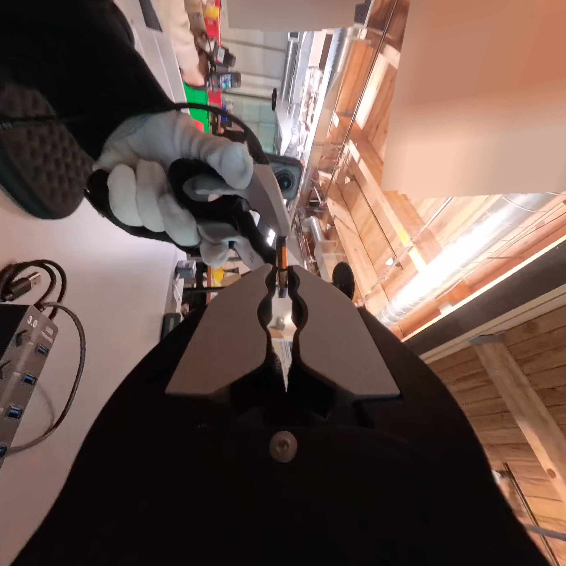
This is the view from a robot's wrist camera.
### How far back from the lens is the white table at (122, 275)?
43.1 centimeters.

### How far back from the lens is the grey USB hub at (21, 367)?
16.9 centimeters.

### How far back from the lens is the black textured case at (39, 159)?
22.3 centimeters.

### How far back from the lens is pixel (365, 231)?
451.5 centimeters.

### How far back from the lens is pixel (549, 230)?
193.1 centimeters.

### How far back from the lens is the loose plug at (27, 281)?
21.3 centimeters.

